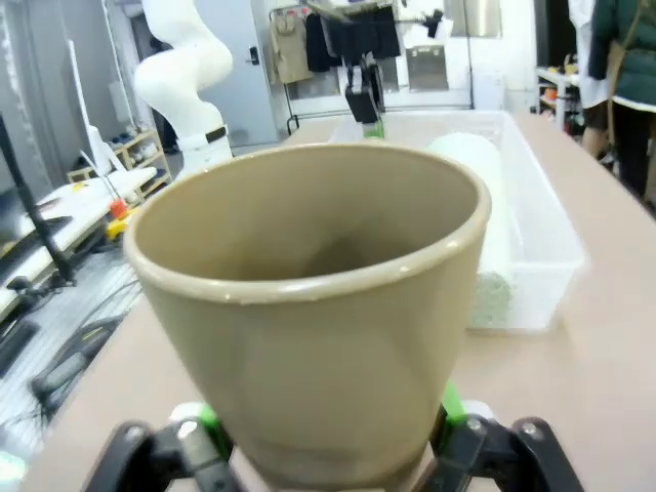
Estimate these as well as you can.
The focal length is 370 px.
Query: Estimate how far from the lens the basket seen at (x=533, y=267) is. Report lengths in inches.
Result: The basket seen at (x=533, y=267) appears at a camera distance of 8.1 in.
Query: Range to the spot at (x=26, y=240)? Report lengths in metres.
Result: The distance between the lens and the spot at (x=26, y=240) is 0.781 m.
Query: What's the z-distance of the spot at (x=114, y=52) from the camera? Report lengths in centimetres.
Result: The distance from the camera to the spot at (x=114, y=52) is 262.8 cm.
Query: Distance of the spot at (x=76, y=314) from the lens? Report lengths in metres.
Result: The depth of the spot at (x=76, y=314) is 0.601 m.
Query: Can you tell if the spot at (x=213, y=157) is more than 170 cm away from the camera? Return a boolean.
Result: False
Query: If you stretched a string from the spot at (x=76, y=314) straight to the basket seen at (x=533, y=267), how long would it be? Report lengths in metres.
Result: The 3D distance between the spot at (x=76, y=314) and the basket seen at (x=533, y=267) comes to 0.739 m.
